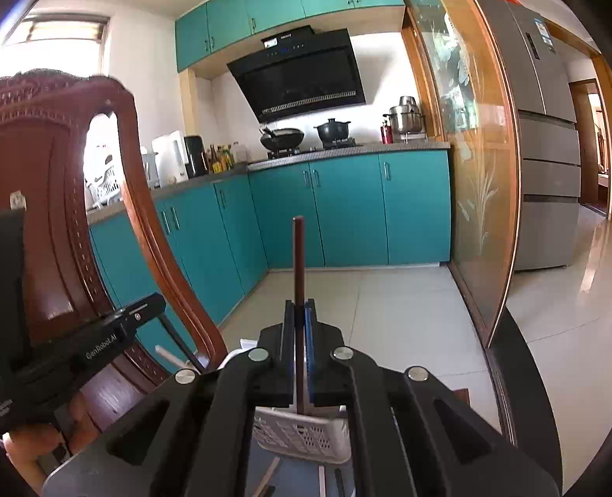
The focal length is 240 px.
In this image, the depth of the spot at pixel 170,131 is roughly 142 cm.
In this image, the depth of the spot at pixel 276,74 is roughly 140 cm.
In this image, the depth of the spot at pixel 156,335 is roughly 76 cm.
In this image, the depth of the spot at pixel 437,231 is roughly 131 cm.
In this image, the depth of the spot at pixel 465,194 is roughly 102 cm.
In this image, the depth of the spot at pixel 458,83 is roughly 76 cm.
